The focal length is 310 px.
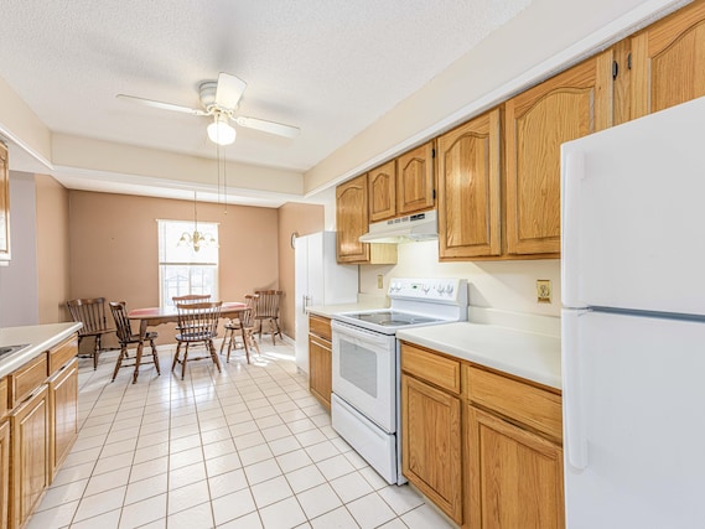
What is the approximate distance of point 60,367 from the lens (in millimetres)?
1916

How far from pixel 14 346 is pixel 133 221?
3.84 metres

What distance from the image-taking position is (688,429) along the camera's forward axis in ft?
2.26

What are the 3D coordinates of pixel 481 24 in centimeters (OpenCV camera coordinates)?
(64, -120, 155)

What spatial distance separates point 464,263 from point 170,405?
293cm

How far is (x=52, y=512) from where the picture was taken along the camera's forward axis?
1.67 meters

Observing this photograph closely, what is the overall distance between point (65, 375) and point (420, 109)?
2854mm

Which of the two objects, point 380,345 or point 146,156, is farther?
point 146,156

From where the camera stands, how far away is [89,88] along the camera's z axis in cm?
206

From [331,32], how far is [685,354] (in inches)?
73.5

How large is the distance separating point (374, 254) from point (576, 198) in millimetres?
1952

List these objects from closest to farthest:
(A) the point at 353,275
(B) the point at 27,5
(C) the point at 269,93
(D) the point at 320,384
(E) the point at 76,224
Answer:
(B) the point at 27,5 → (C) the point at 269,93 → (D) the point at 320,384 → (A) the point at 353,275 → (E) the point at 76,224

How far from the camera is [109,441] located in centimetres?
235

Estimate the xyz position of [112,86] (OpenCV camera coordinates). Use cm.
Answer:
(-155, -115, 204)

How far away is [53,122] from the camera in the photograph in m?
2.48

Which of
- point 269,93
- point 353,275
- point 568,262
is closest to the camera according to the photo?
point 568,262

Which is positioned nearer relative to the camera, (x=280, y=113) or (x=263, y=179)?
(x=280, y=113)

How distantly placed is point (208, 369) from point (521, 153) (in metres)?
4.08

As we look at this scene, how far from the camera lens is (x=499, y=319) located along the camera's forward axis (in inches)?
75.3

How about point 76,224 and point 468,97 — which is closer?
point 468,97

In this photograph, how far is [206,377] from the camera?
147 inches

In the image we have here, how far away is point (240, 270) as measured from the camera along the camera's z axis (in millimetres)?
5695

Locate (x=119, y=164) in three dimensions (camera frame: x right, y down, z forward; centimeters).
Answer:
(-212, -92, 288)
